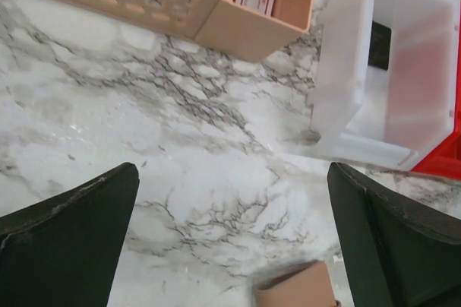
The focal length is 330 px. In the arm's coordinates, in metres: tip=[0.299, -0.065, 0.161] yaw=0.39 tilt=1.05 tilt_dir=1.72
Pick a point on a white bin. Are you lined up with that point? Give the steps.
White bin: at (384, 111)
Where the gripper would land if it went straight down: (173, 171)
Offset right in the picture: about 0.239 m
Offset up in the picture: about 0.069 m
Picture right, in the arm's axes = (cos(yaw), sin(yaw)) = (cos(0.39), sin(0.39)) = (0.925, 0.380)
Picture up, in the arm's axes = (-sin(yaw), cos(yaw)) = (-0.380, 0.925)
Move = offset right * picture right + offset up * picture up = 0.239 * (0.925, 0.380) + 0.069 * (-0.380, 0.925) = (0.195, 0.155) m
New position = tip + move = (0.299, -0.065) + (0.195, 0.155) = (0.494, 0.090) m
Distance to move = sqrt(0.195^2 + 0.155^2) = 0.249 m
Lined up (within 0.02 m)? 0.249 >= 0.02, so no
